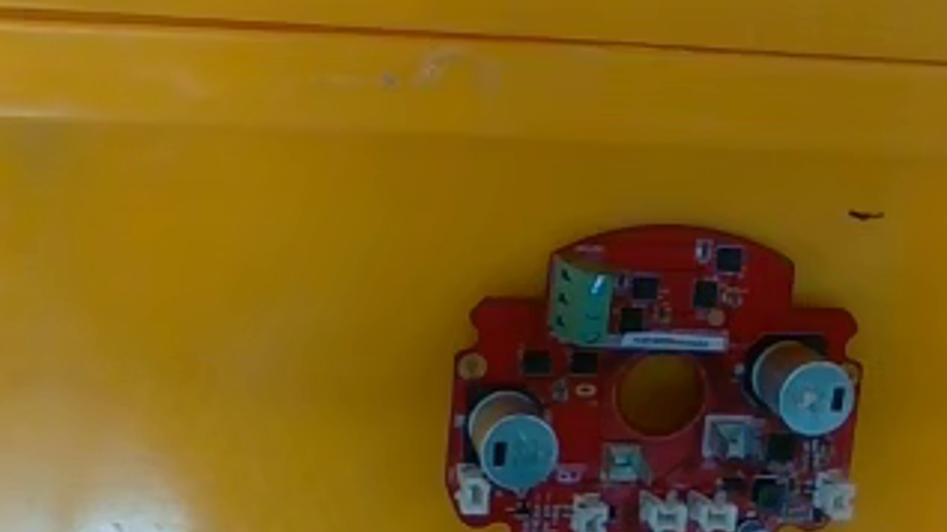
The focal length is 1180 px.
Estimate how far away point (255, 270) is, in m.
0.25
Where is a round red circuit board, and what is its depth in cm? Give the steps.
Position in the image: (664, 473)
Edge pixels: (453, 413), (853, 434)
Apparent size = sqrt((853 - 453)**2 + (434 - 413)**2) = 401 px
Actual size ~ 9.0 cm
Distance = focal length * actual size / apparent size = 1180 * 9.0 / 401 = 26.5 cm
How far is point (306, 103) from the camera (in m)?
0.17
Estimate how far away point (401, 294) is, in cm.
25.2
